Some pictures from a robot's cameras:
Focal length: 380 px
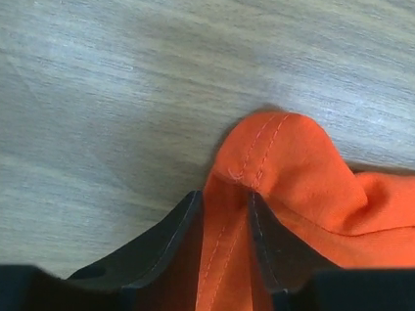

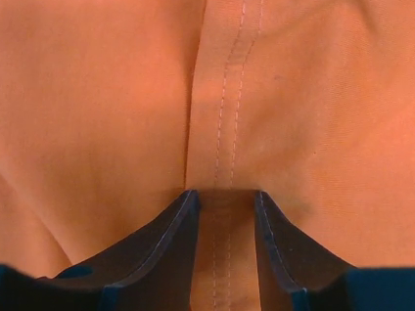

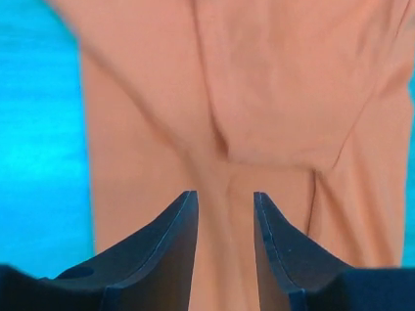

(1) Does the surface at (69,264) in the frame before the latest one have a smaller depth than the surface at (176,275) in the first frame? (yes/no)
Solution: no
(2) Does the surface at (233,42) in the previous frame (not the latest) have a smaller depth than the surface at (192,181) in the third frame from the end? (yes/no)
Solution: yes
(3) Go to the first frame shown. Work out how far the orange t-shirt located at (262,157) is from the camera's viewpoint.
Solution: 0.152 m
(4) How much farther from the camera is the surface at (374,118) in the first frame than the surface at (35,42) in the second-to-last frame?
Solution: 0.021 m
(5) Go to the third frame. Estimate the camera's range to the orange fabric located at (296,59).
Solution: 0.286 m
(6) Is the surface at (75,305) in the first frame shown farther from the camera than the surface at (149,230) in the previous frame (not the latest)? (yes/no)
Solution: no
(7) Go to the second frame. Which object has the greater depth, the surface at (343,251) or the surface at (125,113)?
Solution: the surface at (343,251)
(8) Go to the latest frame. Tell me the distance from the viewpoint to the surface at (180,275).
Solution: 0.110 m
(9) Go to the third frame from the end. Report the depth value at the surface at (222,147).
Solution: 0.151 m
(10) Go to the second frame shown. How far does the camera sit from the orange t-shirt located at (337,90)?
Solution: 0.145 m
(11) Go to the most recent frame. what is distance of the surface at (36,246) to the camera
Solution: 0.254 m
